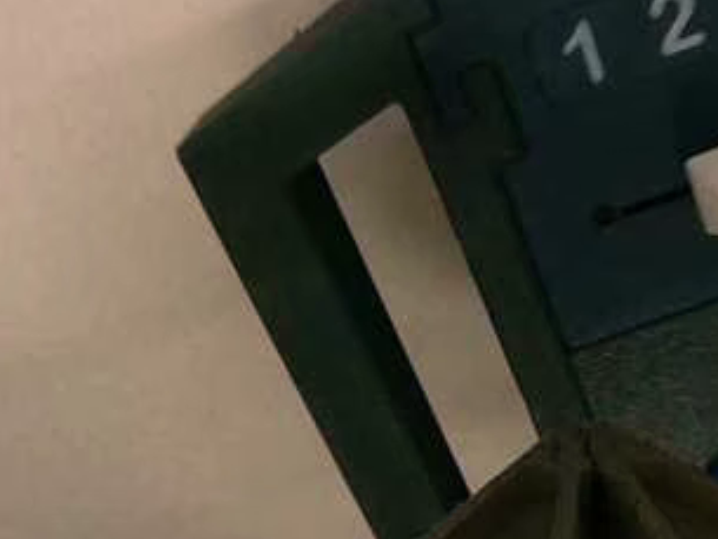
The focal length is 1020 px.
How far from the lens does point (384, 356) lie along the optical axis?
0.190m

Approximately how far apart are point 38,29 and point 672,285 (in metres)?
0.161

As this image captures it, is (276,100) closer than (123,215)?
Yes

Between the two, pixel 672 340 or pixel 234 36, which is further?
pixel 234 36

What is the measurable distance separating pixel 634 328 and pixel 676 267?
0.045ft

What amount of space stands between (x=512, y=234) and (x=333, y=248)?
0.032 meters

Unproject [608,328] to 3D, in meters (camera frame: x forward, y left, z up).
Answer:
(0.178, -0.045, -0.011)

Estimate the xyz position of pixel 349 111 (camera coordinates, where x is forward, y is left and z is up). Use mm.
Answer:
(166, 1, 25)

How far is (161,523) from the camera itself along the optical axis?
30.7 centimetres

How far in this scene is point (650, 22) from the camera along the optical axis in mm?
156

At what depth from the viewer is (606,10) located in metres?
0.156

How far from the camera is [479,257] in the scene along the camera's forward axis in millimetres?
174

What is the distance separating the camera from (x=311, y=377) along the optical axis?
185 millimetres

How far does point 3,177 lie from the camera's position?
267mm

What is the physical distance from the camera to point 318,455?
295 mm

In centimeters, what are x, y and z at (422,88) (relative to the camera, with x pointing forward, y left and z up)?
(16.3, -1.1, 2.9)

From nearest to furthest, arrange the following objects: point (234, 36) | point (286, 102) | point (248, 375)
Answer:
point (286, 102)
point (234, 36)
point (248, 375)

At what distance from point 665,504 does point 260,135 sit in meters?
0.093

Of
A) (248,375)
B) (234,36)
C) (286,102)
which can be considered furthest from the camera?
(248,375)

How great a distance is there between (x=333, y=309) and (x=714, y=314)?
68 mm

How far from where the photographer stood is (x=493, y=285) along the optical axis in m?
0.176

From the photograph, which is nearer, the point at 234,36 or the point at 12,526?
the point at 234,36
